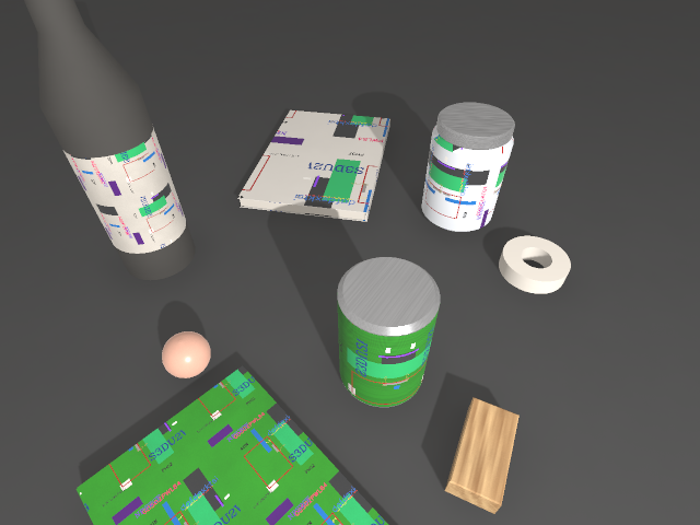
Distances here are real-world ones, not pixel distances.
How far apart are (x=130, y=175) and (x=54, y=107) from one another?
0.07 metres

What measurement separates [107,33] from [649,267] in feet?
3.85

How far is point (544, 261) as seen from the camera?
1.558 ft

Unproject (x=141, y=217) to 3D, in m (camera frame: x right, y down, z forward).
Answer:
(-0.196, -0.043, 0.408)

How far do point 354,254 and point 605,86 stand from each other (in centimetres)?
64.3

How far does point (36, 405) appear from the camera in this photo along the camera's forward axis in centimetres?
36.5

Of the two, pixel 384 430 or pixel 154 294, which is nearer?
pixel 384 430

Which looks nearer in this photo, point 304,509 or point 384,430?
point 304,509

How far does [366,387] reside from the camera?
34.1cm

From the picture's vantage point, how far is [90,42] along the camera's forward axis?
0.33 m

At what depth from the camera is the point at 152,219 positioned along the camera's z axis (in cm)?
41.6

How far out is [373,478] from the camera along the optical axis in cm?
32.4

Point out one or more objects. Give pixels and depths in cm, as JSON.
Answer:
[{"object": "block", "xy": [483, 455], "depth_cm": 31.4}, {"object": "ball", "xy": [186, 354], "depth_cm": 35.8}, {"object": "can", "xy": [385, 329], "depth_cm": 28.6}]

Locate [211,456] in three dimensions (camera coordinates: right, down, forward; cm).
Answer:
(-10.3, 14.4, 32.1)

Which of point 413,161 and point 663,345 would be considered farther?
point 413,161

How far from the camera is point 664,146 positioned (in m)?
0.66

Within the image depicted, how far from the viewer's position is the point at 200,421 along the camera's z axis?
34.0cm

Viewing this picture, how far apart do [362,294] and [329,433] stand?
0.408 feet
